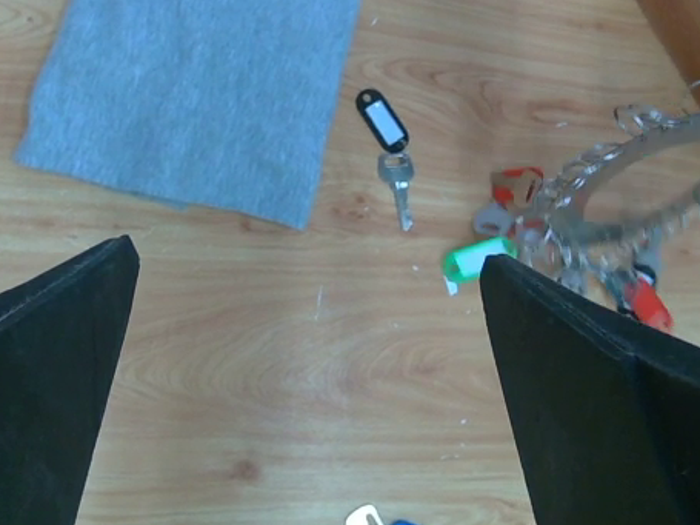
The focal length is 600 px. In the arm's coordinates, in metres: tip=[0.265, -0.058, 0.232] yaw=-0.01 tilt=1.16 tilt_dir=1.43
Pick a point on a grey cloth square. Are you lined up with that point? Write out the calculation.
Grey cloth square: at (186, 86)
Where the gripper would land if lowered straight down: (200, 307)
Offset right in the image ~ -0.021 m
Offset up in the image ~ 0.120 m
Image right, in the arm's axes = (cos(yaw), sin(yaw)) = (cos(-0.01), sin(-0.01)) = (1.000, -0.010)
Image up, in the arm's axes = (-sin(yaw), cos(yaw)) = (0.010, 1.000)
Move = offset right * image right + offset up * image up = -0.021 * (1.000, -0.010) + 0.120 * (0.010, 1.000) = (-0.020, 0.120) m
New position = tip + move = (0.265, -0.058) + (-0.020, 0.120) = (0.245, 0.062) m
Length of the move = sqrt((-0.020)**2 + 0.120**2) = 0.122 m
Lined up (within 0.02 m)? 0.122 >= 0.02, so no
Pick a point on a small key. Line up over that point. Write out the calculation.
Small key: at (396, 170)
Where the gripper would land if lowered straight down: (200, 307)
Offset right in the image ~ 0.123 m
Offset up in the image ~ 0.096 m
Image right, in the arm's axes = (cos(yaw), sin(yaw)) = (cos(-0.01), sin(-0.01)) = (1.000, -0.010)
Image up, in the arm's axes = (-sin(yaw), cos(yaw)) = (0.010, 1.000)
Move = offset right * image right + offset up * image up = 0.123 * (1.000, -0.010) + 0.096 * (0.010, 1.000) = (0.124, 0.095) m
New position = tip + move = (0.265, -0.058) + (0.124, 0.095) = (0.389, 0.037) m
Length of the move = sqrt(0.124**2 + 0.095**2) = 0.156 m
Lined up to begin with (within 0.02 m)? 0.156 >= 0.02, so no
